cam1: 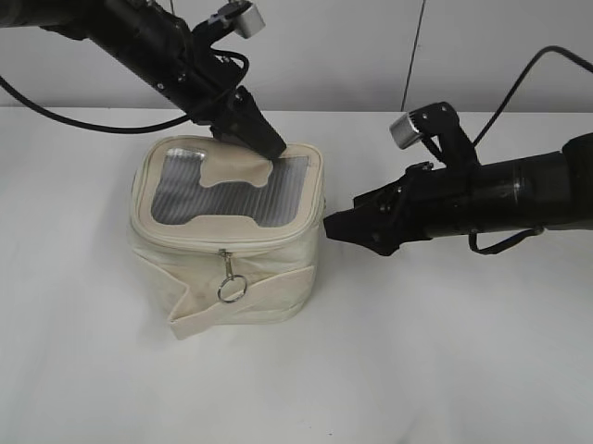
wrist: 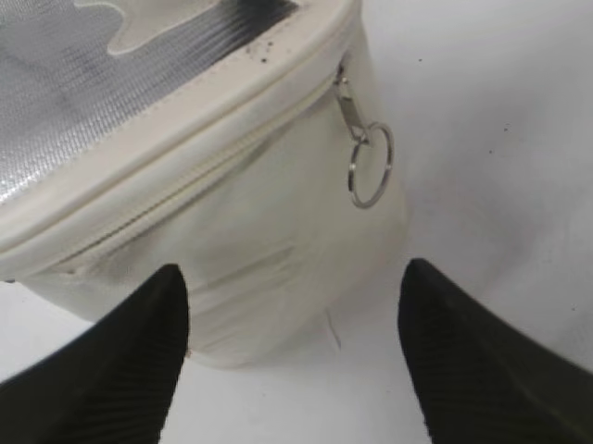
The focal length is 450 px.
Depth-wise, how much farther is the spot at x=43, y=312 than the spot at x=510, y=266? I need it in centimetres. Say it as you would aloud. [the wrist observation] five centimetres
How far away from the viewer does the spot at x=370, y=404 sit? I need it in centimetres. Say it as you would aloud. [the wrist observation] sixteen centimetres
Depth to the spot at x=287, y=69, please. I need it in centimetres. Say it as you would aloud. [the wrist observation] ten centimetres
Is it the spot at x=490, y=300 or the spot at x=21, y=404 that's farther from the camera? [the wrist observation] the spot at x=490, y=300
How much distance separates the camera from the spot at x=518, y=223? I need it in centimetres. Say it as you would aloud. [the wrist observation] eighteen centimetres
